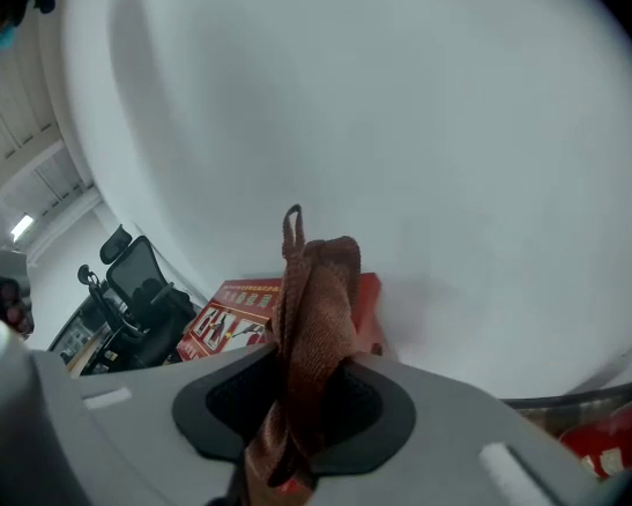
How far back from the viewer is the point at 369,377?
6.6 cm

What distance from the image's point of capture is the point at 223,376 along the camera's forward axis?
0.056 meters

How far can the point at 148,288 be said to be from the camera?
86.6cm

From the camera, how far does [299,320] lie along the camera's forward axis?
88mm

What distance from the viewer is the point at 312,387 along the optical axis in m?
0.077

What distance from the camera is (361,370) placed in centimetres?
7.1

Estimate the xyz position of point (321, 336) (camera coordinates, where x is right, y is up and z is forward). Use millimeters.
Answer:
(3, -43, 84)

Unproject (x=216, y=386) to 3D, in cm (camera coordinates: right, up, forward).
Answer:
(-3.8, -5.2, 5.0)

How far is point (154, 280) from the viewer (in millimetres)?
885

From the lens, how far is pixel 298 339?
0.085 m

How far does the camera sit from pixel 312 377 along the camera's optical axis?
7.7 cm

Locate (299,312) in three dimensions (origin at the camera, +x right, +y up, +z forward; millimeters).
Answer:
(-8, -32, 90)

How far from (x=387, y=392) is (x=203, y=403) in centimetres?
7.1
